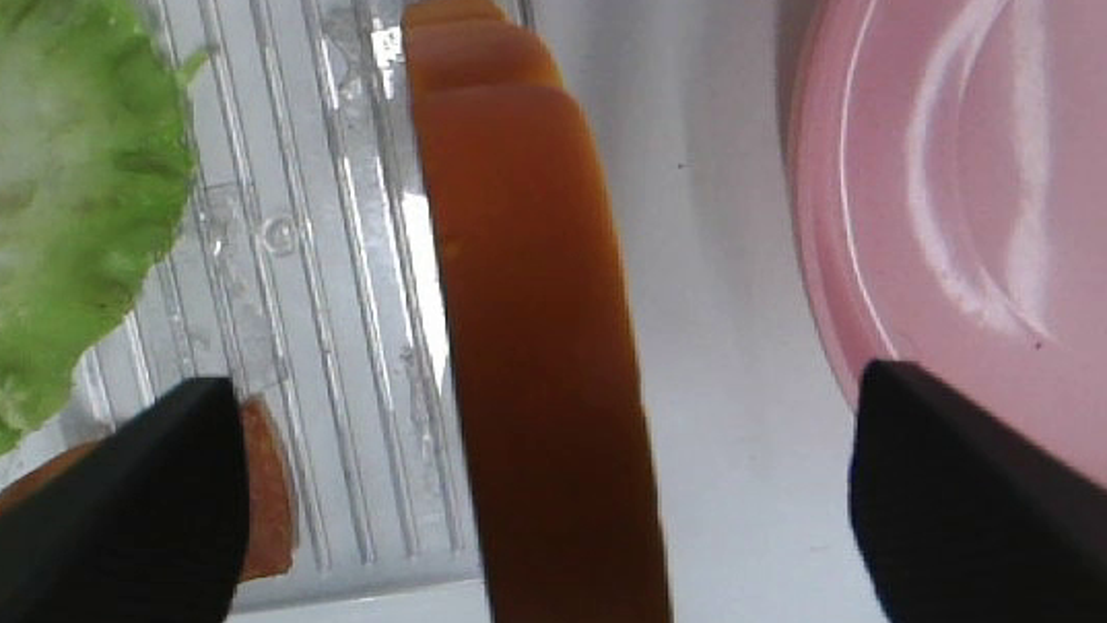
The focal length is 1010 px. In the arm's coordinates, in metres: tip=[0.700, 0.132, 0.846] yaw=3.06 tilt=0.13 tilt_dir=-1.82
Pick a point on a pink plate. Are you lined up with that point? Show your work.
Pink plate: pixel (1002, 104)
Going straight down, the gripper lands at: (541, 441)
Error right in the picture ~ 0.105 m
Error up in the picture ~ 0.025 m
Picture right, in the arm's axes = (cos(yaw), sin(yaw)) = (cos(3.06), sin(3.06)) = (-0.997, 0.082)
Picture up, in the arm's axes = (-sin(yaw), cos(yaw)) = (-0.082, -0.997)
Move = error right * picture right + error up * picture up = 0.105 * (-0.997, 0.082) + 0.025 * (-0.082, -0.997) = (-0.107, -0.016) m
New position = tip + move = (0.700, 0.132) + (-0.107, -0.016) = (0.593, 0.116) m
Distance to move = sqrt((-0.107)**2 + (-0.016)**2) = 0.108 m
Lined up (within 0.02 m)? 0.108 >= 0.02, so no
